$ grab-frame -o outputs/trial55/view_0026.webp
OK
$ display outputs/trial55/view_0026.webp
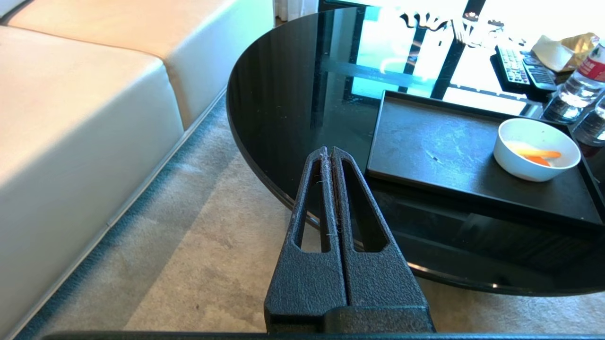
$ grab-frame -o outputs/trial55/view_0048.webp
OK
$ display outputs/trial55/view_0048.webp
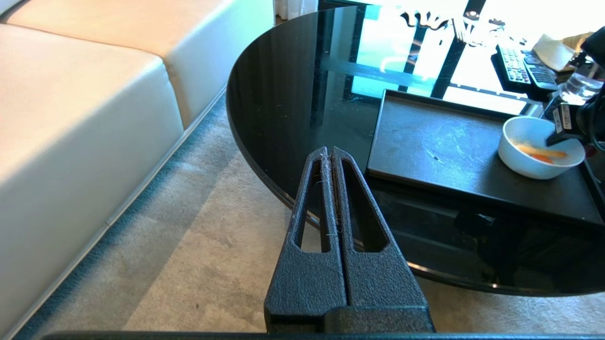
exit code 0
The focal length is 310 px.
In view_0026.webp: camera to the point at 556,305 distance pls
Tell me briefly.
Maybe 81.6 centimetres.

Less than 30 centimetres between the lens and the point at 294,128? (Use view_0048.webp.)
Nope.

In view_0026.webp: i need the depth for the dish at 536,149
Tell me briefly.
Roughly 53.2 centimetres.

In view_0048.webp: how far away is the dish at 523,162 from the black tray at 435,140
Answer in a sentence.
That's roughly 14.0 centimetres.

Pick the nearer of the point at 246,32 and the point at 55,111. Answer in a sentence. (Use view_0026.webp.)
The point at 55,111 is in front.

